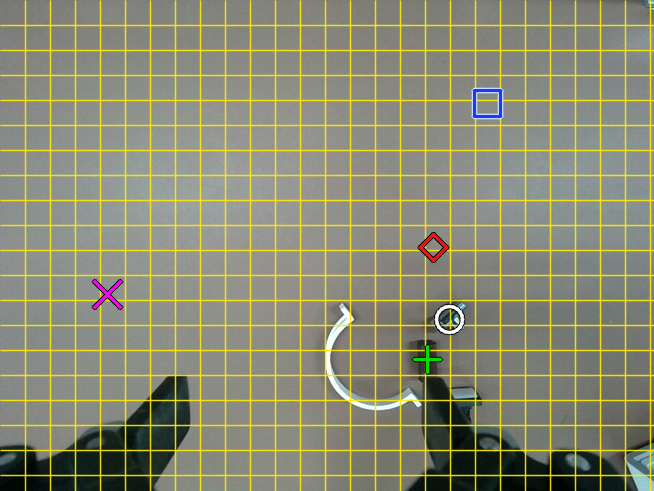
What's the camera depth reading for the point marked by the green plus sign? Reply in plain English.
About 0.608 metres from the camera.
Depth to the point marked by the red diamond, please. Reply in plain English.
Estimated at 0.617 metres.
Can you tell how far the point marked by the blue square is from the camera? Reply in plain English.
It's about 0.602 metres away.
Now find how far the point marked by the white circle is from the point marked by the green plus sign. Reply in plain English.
approx 0.070 metres
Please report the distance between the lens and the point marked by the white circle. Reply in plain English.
About 0.606 metres from the camera.
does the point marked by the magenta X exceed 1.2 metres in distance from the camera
No
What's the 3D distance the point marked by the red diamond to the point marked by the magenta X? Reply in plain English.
About 0.515 metres.
